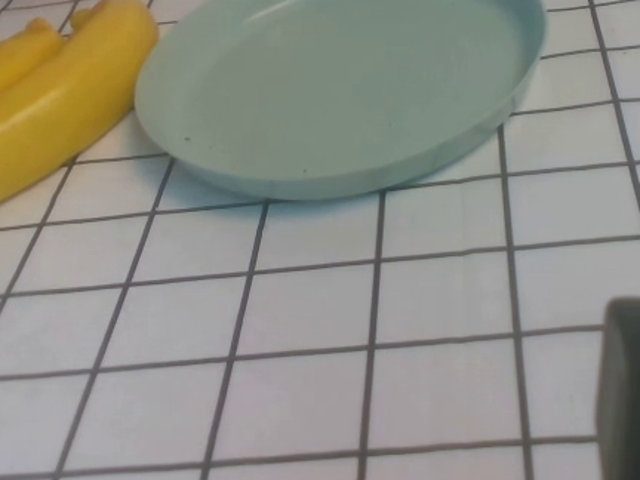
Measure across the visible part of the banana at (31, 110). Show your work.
Physical span ≈ 4.0 cm
Edge pixels: (10, 85), (71, 156)
Span in pixels = √((71 - 10)² + (156 - 85)²) = 94 px
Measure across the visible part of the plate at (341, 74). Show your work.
Physical span ≈ 18.9 cm
Edge pixels: (138, 115), (544, 33)
Span in pixels = √((544 - 138)² + (115 - 33)²) = 414 px
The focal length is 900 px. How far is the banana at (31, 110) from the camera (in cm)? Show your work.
Distance = focal length · physical span / span in pixels = 900 · 4.0 / 94 = 38.3 cm
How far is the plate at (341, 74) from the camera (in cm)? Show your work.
Distance = focal length · physical span / span in pixels = 900 · 18.9 / 414 = 41.1 cm
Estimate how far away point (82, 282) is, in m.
0.358
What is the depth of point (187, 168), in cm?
38.4
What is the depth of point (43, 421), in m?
0.307
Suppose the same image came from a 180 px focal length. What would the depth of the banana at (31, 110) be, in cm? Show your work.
Distance = focal length · physical span / span in pixels = 180 · 4.0 / 94 = 7.7 cm
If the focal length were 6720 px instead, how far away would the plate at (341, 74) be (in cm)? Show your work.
Distance = focal length · physical span / span in pixels = 6720 · 18.9 / 414 = 306.8 cm
